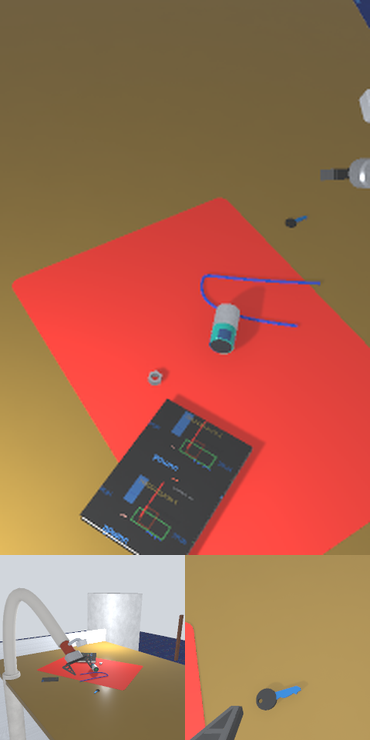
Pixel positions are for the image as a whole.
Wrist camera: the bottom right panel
[INFO] depth to the key seen at (274,696): 22.6cm
[INFO] depth of the point at (186,615): 28.3cm
[INFO] the point at (274,714) depth from viewpoint: 22.4cm
[INFO] the key seen at (274,696) ↔ the point at (274,714) distance: 1.5cm
[INFO] camera depth of the point at (312,696): 22.0cm
[INFO] the point at (248,715) distance to camera: 23.0cm
